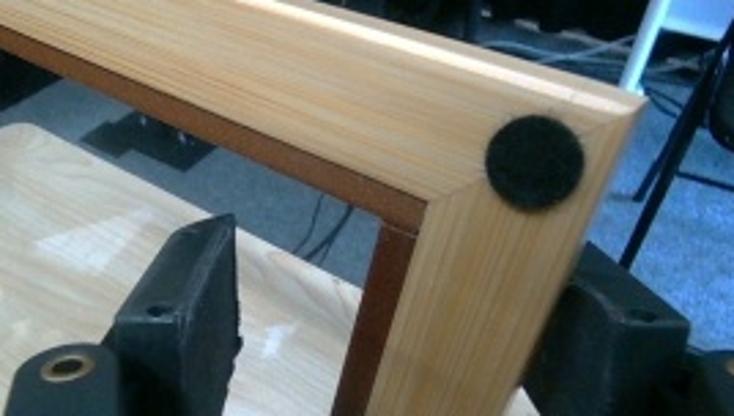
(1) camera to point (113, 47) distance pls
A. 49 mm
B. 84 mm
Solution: B
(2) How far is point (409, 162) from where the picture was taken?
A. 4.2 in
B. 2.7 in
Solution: B
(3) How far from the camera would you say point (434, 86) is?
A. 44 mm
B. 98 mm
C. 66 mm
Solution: C
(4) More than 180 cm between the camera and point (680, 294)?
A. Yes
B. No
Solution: B
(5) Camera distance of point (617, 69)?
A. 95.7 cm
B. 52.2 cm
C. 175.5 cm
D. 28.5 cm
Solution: C
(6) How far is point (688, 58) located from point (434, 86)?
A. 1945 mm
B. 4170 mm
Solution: A
